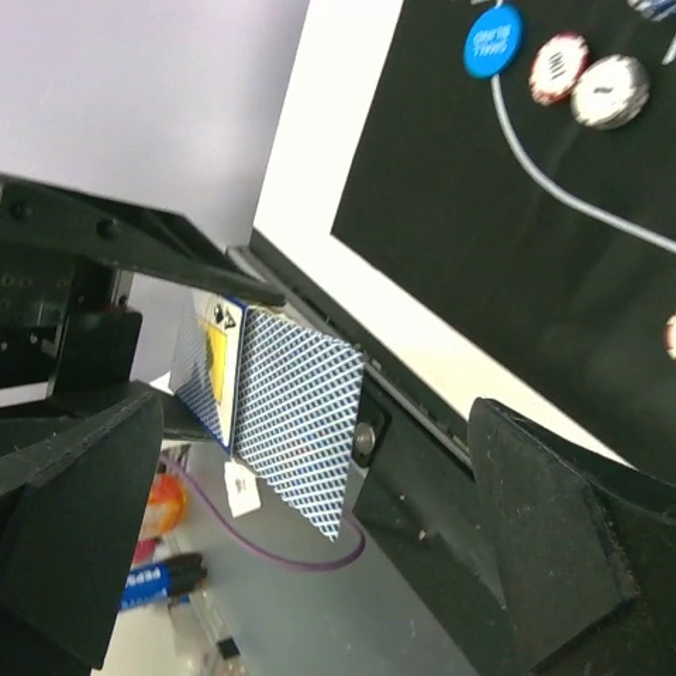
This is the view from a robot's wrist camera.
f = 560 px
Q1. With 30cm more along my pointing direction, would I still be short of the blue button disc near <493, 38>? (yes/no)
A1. yes

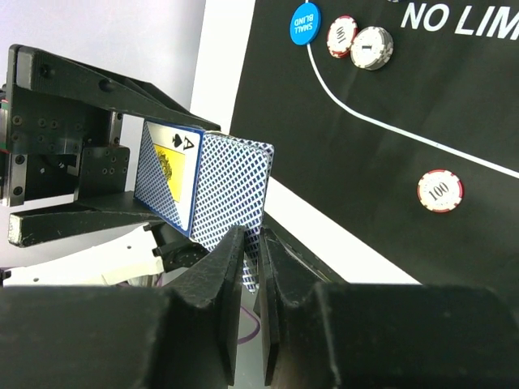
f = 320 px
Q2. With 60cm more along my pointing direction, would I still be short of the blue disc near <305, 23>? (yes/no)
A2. no

